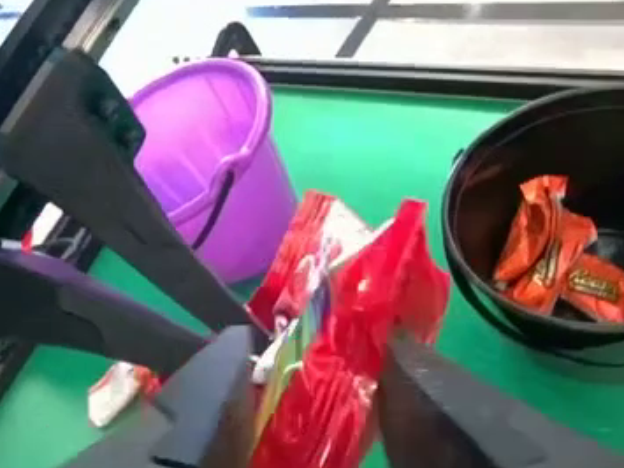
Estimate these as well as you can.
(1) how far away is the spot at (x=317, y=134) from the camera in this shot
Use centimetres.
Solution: About 56.5 centimetres from the camera.
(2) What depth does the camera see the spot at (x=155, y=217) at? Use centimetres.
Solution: The spot at (x=155, y=217) sits about 12.6 centimetres away.
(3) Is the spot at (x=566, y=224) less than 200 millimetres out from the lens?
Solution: No
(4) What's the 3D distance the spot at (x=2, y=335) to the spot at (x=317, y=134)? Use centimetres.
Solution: Around 46.9 centimetres, point to point.
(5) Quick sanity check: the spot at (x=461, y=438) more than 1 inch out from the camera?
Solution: Yes
